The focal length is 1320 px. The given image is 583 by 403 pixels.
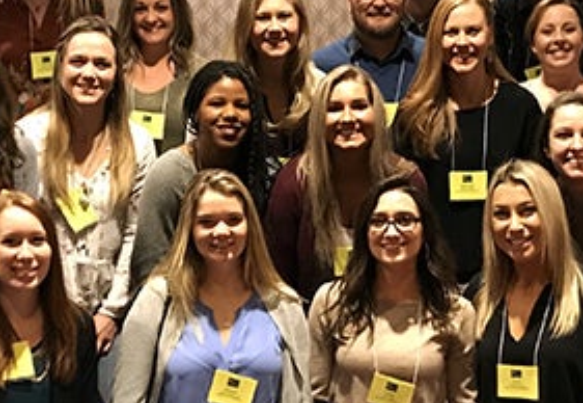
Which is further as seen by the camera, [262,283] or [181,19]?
[181,19]

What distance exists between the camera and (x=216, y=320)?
296 cm

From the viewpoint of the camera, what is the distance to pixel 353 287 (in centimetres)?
298

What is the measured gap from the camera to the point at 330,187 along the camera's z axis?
10.4ft

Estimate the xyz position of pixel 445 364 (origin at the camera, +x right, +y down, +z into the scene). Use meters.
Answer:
(0.35, 0.37, 2.97)

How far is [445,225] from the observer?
3.36m

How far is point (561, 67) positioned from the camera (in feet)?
11.9

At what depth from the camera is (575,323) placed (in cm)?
294

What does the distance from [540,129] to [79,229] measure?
1.14 meters

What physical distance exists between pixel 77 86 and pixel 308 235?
0.67 m

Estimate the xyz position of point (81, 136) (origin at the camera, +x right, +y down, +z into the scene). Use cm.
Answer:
(-52, -16, 331)

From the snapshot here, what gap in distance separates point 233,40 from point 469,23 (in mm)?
642

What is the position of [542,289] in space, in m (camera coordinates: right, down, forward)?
(0.57, 0.20, 3.00)

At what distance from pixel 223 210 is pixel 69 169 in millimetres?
540

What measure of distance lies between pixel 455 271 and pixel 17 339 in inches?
40.2

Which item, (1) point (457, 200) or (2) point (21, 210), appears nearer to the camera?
(2) point (21, 210)

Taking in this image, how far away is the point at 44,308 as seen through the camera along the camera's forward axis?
2.83 metres

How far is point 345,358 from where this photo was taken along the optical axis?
2.98 metres

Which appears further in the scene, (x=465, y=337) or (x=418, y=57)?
(x=418, y=57)

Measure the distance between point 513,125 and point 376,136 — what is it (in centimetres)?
42

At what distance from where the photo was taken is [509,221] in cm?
294
